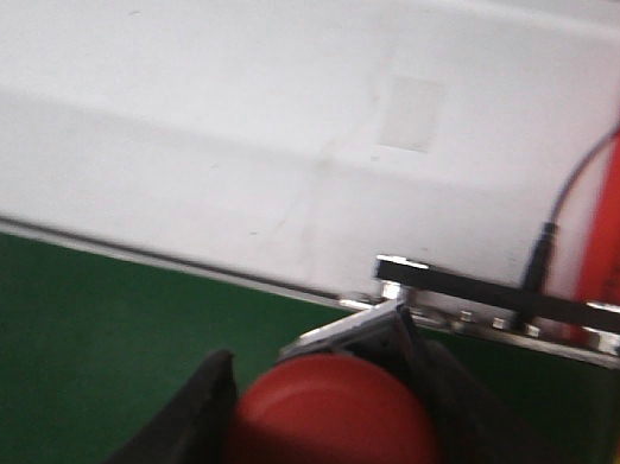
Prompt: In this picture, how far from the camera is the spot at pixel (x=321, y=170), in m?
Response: From the lens, the spot at pixel (x=321, y=170) is about 0.330 m away.

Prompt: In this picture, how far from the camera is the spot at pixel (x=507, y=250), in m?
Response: From the lens, the spot at pixel (x=507, y=250) is about 0.313 m away.

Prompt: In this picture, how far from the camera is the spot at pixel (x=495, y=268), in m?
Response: From the lens, the spot at pixel (x=495, y=268) is about 0.313 m away.

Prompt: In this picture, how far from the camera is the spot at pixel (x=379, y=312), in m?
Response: From the lens, the spot at pixel (x=379, y=312) is about 0.130 m away.

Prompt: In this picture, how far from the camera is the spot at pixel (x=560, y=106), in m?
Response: From the lens, the spot at pixel (x=560, y=106) is about 0.317 m away.

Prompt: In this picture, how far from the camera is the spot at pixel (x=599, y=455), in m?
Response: From the lens, the spot at pixel (x=599, y=455) is about 0.238 m away.

